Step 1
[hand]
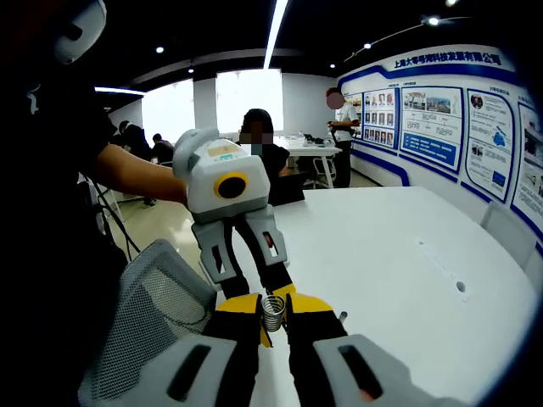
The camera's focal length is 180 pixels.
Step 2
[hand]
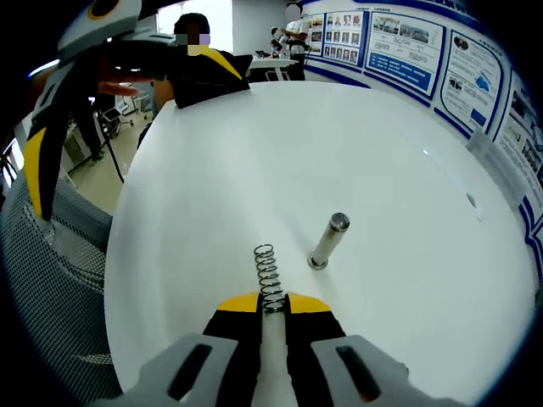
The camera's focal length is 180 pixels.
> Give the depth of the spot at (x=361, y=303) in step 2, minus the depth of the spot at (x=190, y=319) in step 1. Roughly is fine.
-147 millimeters
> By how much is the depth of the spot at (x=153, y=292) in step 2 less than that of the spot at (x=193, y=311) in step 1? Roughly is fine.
165 millimeters
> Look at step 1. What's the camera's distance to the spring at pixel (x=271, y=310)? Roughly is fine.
around 108 millimeters
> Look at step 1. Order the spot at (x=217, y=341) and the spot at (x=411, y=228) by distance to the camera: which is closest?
the spot at (x=217, y=341)
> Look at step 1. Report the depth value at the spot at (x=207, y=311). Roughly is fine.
around 309 millimeters
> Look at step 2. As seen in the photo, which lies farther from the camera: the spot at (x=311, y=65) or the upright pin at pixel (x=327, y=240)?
the spot at (x=311, y=65)
